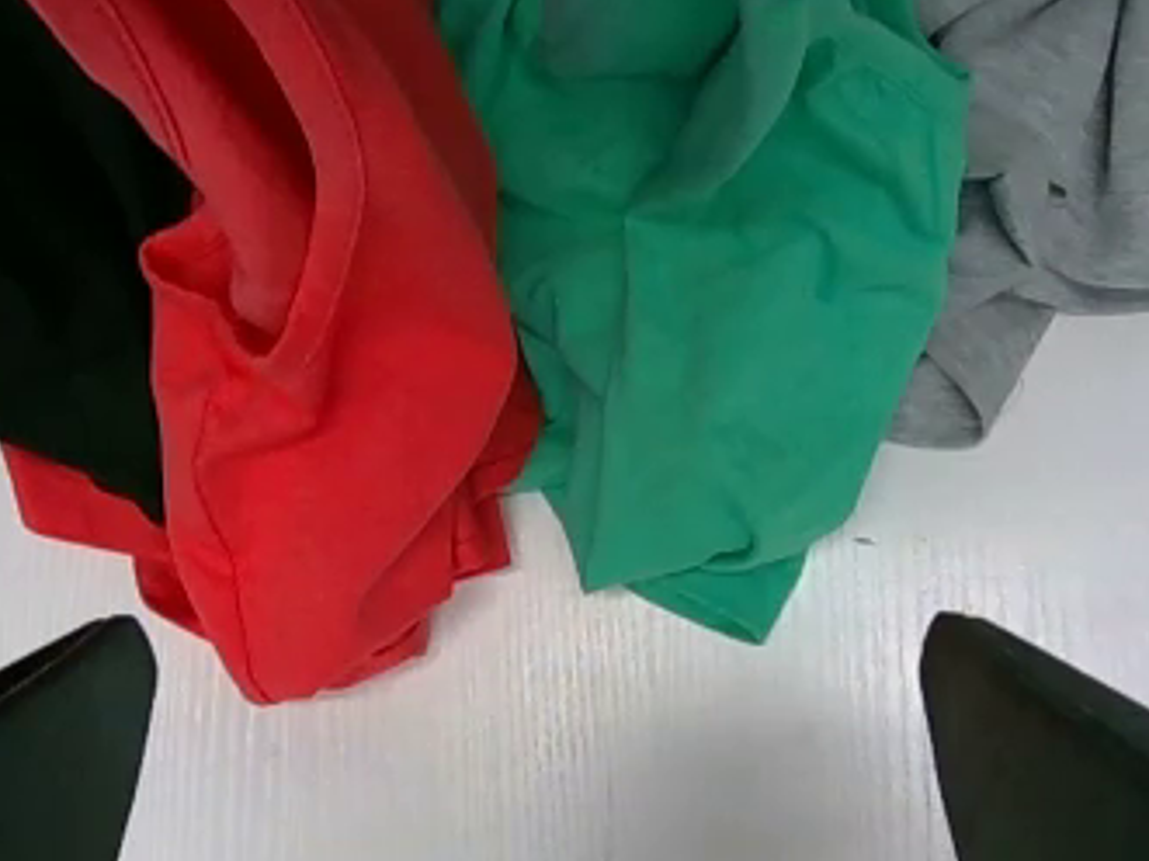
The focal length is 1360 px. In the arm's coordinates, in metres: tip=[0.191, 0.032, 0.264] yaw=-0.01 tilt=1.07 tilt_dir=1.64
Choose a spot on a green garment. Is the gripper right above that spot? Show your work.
Green garment: pixel (713, 95)
Spot straight below the gripper: (675, 713)
Offset right in the image ≈ 0.019 m
Offset up in the image ≈ 0.137 m
Image right, in the arm's axes = (cos(yaw), sin(yaw)) = (cos(-0.01), sin(-0.01)) = (1.000, -0.010)
Image up, in the arm's axes = (-sin(yaw), cos(yaw)) = (0.010, 1.000)
Move = offset right × image right + offset up × image up = 0.019 × (1.000, -0.010) + 0.137 × (0.010, 1.000) = (0.020, 0.137) m
Target = tip + move = (0.191, 0.032) + (0.020, 0.137) = (0.211, 0.169) m
Distance to move = √(0.020² + 0.137²) = 0.138 m
Lined up (within 0.02 m)? 0.138 ≥ 0.02, so no
